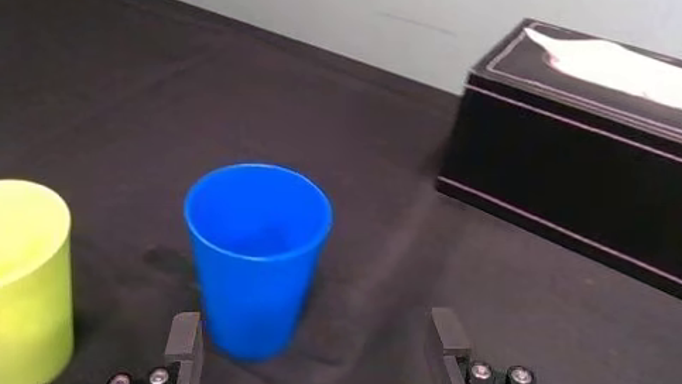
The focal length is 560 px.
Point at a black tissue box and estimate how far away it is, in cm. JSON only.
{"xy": [605, 171], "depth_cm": 32.0}
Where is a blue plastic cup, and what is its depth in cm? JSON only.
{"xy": [260, 218], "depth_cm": 28.4}
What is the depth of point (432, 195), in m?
0.394
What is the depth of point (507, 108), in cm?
33.9
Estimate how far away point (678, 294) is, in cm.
32.7
